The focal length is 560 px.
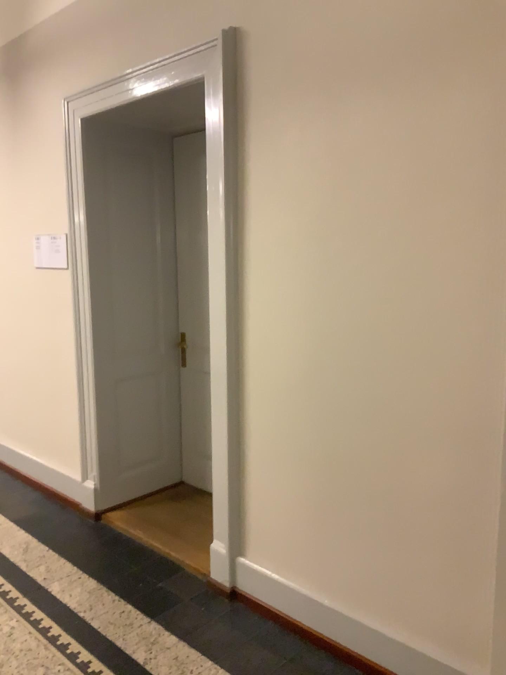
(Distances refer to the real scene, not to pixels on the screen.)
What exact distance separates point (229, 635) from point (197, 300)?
196 centimetres

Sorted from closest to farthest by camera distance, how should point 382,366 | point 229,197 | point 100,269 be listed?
point 382,366
point 229,197
point 100,269

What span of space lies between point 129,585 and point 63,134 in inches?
98.8

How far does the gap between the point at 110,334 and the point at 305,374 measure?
157 centimetres

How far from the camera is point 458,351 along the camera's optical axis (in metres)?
1.84

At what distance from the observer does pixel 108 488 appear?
3.48 metres

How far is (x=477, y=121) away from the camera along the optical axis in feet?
5.66

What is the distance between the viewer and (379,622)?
6.98 ft

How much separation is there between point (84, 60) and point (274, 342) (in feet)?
6.65

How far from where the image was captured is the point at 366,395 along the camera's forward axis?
6.88ft

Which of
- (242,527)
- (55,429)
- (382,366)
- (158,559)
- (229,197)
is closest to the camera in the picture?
(382,366)

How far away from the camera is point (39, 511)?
3.54m

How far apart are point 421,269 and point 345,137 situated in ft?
1.87

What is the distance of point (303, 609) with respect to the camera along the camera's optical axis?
2.34 metres

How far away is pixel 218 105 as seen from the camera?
239 cm

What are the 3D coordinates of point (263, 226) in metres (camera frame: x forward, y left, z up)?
(2.36, -0.05, 0.43)

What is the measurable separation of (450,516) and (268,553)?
3.04 ft

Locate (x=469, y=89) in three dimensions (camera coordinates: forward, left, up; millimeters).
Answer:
(1733, -666, 737)

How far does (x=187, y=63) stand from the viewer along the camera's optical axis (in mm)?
2533

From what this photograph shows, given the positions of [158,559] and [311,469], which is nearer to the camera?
[311,469]

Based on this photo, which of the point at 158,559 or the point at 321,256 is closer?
the point at 321,256

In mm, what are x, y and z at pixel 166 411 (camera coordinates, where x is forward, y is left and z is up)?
(3756, 571, -540)
